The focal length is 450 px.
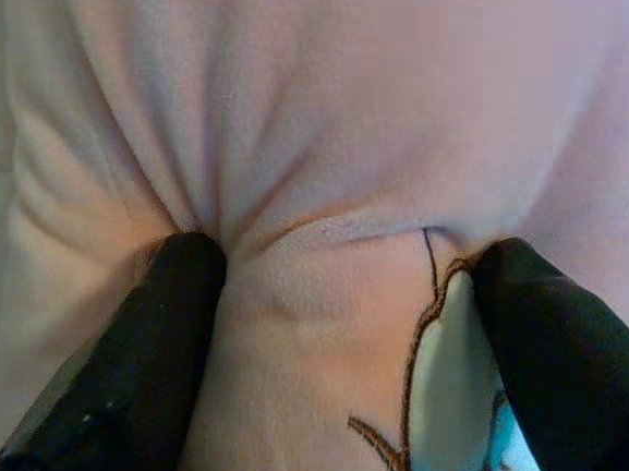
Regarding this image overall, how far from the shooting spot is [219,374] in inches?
3.05

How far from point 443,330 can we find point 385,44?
0.052 meters

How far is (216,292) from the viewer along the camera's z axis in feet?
0.287

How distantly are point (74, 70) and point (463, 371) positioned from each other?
9.3cm

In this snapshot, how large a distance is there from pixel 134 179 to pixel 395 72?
0.190ft

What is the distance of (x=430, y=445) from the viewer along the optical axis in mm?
78

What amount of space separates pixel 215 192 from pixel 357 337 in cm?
4.0

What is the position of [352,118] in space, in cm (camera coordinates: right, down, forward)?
(0.6, -2.0, 7.5)

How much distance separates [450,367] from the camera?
83 mm

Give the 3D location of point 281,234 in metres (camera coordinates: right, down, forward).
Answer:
(-0.006, 0.000, 0.085)

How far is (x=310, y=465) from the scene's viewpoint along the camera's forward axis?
6.7 centimetres

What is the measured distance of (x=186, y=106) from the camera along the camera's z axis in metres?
0.080

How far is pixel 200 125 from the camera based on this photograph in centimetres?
8.1

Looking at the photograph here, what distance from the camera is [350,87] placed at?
0.073m

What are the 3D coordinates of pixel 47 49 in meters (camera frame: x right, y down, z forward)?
(-0.050, -0.035, 0.084)

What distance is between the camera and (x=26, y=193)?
0.095 m

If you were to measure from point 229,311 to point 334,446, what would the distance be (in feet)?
0.102
